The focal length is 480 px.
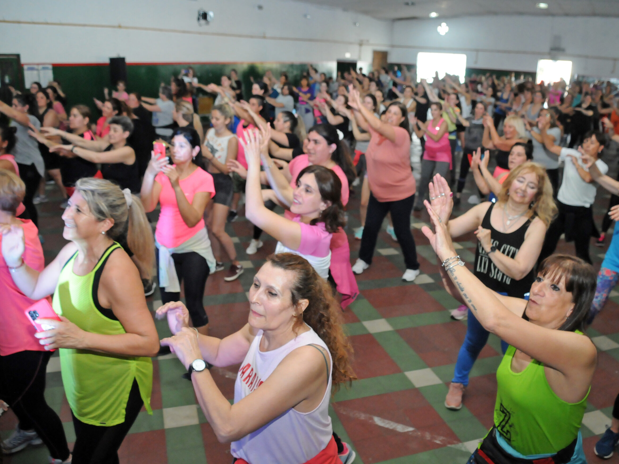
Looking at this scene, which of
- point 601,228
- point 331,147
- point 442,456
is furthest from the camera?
point 601,228

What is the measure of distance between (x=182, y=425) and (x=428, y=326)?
2.22 m

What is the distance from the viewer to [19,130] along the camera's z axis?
18.8ft

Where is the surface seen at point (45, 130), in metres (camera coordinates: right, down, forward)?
(-2.65, -1.02, 4.84)

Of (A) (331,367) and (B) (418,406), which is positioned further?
(B) (418,406)

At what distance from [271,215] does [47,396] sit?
2086 millimetres

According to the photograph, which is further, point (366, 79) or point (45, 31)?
point (366, 79)

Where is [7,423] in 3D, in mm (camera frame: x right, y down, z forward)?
(-1856, 1178, 2961)

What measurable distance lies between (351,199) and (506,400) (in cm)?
599

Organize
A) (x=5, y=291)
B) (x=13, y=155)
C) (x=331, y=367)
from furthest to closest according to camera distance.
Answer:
1. (x=13, y=155)
2. (x=5, y=291)
3. (x=331, y=367)

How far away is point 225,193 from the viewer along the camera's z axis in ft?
15.2

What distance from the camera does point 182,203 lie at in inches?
119

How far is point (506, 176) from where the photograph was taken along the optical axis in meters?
3.55

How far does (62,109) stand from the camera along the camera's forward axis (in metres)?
8.64

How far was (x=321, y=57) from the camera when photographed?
771 inches

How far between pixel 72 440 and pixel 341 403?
166cm

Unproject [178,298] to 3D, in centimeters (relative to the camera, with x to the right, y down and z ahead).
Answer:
(-94, 48, 346)

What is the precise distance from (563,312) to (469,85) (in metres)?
13.2

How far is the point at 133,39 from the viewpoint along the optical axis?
1269cm

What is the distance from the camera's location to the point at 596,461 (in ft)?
9.08

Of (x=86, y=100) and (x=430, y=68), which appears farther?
(x=430, y=68)

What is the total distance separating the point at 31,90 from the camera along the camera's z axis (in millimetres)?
8894

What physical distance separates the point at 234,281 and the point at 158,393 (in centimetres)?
176
